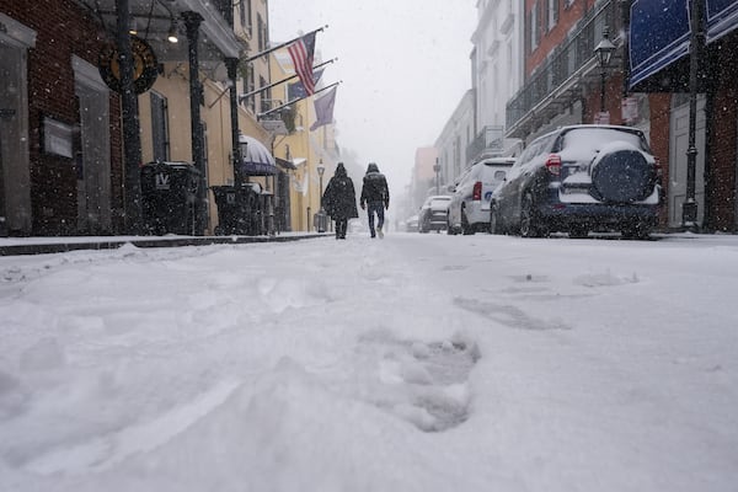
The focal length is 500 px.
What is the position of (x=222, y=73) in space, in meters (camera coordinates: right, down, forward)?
(-3.87, -4.55, 13.28)

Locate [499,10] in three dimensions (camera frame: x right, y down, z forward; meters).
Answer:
(7.11, -12.78, 27.39)

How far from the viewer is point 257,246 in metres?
6.75

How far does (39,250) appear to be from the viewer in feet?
12.4

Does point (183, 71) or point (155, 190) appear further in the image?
point (183, 71)

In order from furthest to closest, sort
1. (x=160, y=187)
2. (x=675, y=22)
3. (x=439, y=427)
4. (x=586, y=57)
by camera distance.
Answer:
(x=586, y=57), (x=675, y=22), (x=160, y=187), (x=439, y=427)

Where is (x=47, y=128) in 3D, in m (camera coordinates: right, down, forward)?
(-4.40, -1.61, 6.90)

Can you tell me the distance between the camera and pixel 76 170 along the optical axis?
820cm

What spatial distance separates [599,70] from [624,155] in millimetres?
8710

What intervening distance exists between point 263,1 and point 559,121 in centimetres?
1283

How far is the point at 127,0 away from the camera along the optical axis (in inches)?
238

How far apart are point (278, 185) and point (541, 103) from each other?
12.7m

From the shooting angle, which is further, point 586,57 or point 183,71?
point 586,57

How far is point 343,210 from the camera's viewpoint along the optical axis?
10.6 metres

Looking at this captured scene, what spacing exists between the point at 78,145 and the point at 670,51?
10.4 meters

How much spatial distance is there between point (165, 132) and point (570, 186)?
8.60 meters

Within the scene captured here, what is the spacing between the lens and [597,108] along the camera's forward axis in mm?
15344

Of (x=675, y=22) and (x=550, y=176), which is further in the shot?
(x=675, y=22)

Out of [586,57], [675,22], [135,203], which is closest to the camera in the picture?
[135,203]

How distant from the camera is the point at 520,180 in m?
8.09

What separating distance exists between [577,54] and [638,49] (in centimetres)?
486

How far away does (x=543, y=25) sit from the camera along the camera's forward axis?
65.6 feet

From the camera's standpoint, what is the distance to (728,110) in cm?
952
